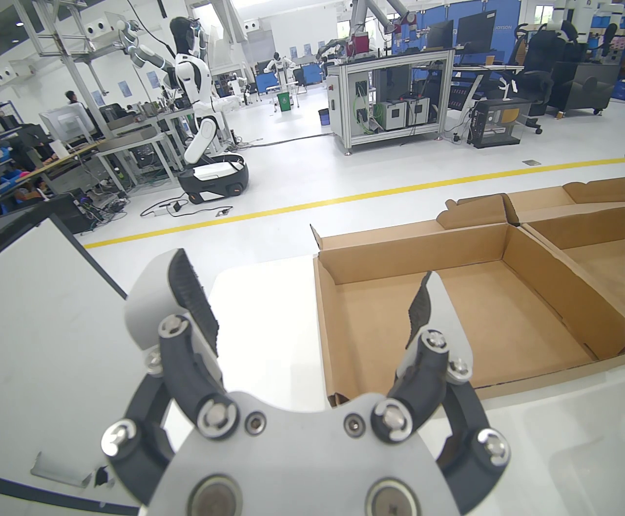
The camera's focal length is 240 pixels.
which farther the spot at 444,421 or the spot at 457,182 = spot at 457,182
viewer distance to the spot at 247,230 (metres) = 1.9
the spot at 459,189 or the spot at 127,187 farther away = spot at 127,187
the spot at 87,441 depth from viewpoint (metres) = 0.3
